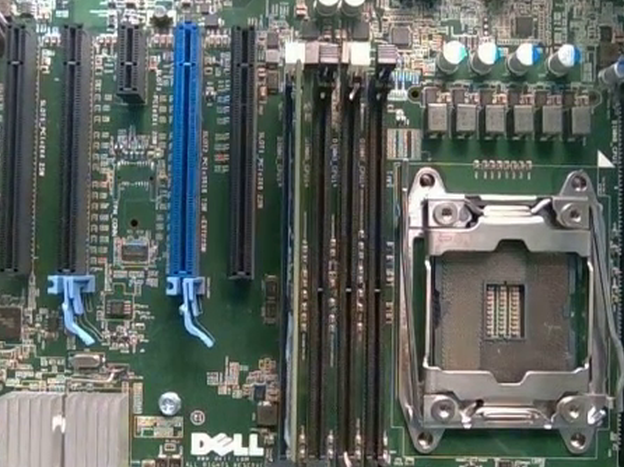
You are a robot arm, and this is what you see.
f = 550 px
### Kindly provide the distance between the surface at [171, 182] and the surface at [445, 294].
0.107 meters

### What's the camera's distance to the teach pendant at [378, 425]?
I'd need a view that shows the teach pendant, and this one doesn't.

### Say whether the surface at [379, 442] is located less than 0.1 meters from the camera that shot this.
no

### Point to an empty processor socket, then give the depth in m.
[508, 302], 0.204 meters

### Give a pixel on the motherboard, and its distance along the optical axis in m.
[136, 344], 0.196 meters

